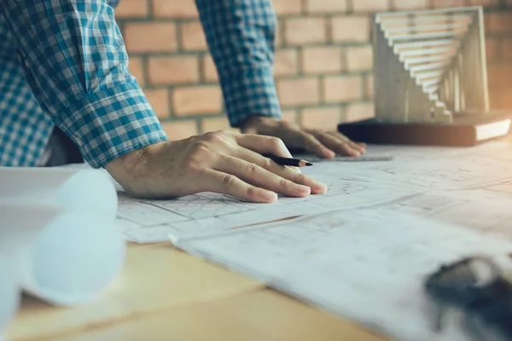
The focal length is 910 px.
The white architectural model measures 0.25 m across.
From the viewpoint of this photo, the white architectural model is 1.58 m away.
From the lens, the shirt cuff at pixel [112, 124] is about 1.17 m away.
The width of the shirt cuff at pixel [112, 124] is 0.12 m.
